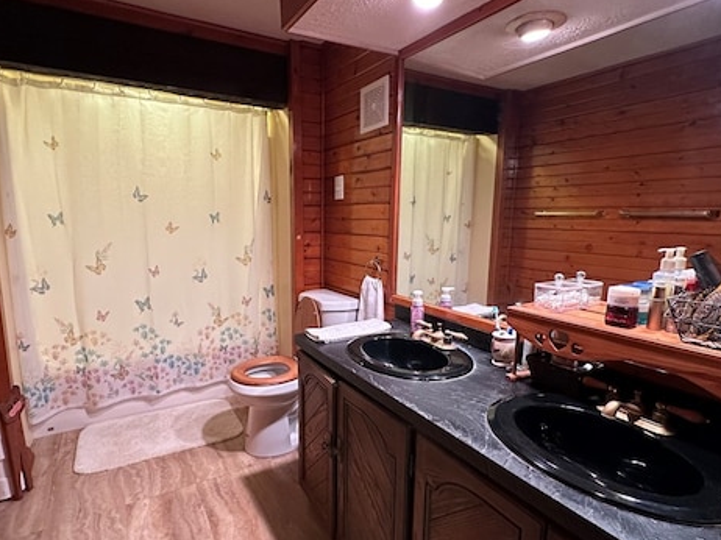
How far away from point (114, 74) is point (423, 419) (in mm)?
2241

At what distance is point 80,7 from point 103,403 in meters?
2.17

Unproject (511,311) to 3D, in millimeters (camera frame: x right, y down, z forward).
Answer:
(446, 126, 1285)

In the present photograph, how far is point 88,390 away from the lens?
2.35 m

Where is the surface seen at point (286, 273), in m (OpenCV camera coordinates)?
(-0.52, 0.03, 2.80)

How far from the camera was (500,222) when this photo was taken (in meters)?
1.68

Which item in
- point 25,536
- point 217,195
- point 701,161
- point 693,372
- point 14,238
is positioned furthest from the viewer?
point 217,195

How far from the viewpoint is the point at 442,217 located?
1.99 m

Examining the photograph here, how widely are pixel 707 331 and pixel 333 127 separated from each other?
2113 mm

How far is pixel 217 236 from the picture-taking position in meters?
2.61

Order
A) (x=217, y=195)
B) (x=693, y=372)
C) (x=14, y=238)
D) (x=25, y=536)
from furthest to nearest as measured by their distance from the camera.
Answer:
(x=217, y=195), (x=14, y=238), (x=25, y=536), (x=693, y=372)

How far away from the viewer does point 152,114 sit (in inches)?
90.9

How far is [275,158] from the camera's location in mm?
2711

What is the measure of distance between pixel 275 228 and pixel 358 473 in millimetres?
1781

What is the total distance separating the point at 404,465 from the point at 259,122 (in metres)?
2.24

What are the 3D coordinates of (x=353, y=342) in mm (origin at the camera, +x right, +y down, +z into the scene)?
(-35, 292, 1652)

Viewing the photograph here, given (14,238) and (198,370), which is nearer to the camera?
(14,238)

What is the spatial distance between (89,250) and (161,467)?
49.5 inches

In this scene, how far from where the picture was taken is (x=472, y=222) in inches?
71.7

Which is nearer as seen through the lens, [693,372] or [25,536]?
[693,372]

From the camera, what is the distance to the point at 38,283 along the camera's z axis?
83.7 inches

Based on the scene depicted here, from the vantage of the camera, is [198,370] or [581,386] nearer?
[581,386]

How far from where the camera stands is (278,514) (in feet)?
5.92
